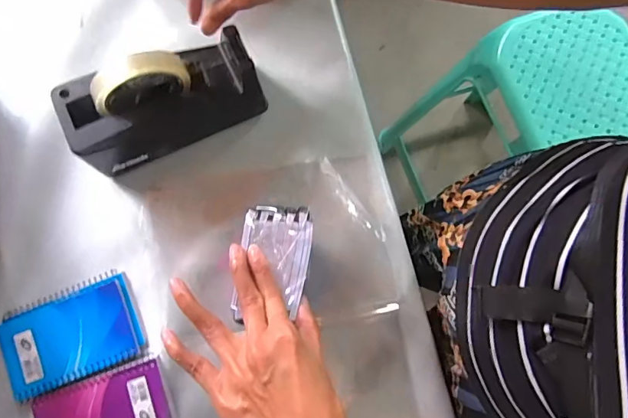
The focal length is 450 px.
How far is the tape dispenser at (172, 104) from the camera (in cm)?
47.5
